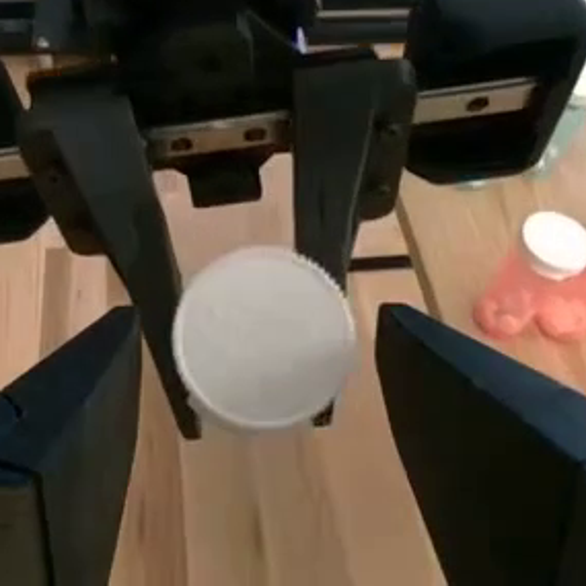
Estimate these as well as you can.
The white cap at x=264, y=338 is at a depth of 0.097 meters.
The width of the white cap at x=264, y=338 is 0.027 meters.
